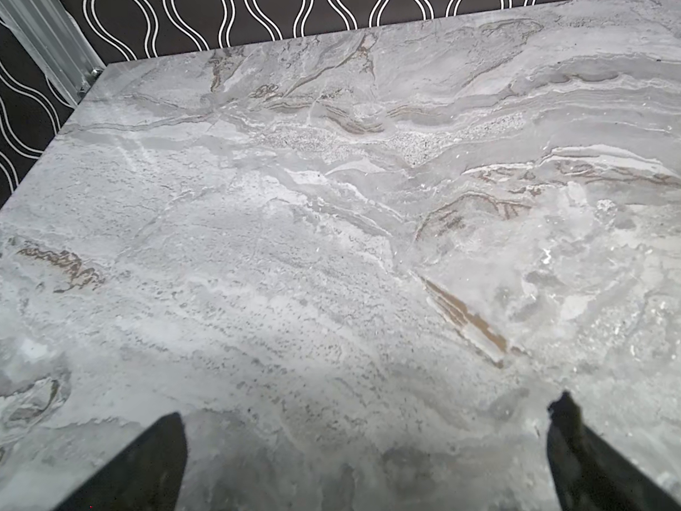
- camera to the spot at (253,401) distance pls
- 168 mm
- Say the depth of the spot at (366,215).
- 216 mm
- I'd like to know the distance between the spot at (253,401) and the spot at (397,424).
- 62 mm
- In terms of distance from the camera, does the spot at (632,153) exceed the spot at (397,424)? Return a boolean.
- True
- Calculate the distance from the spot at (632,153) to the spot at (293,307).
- 214 mm
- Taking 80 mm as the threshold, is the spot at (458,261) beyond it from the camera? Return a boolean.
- True
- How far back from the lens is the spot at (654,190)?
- 189 mm
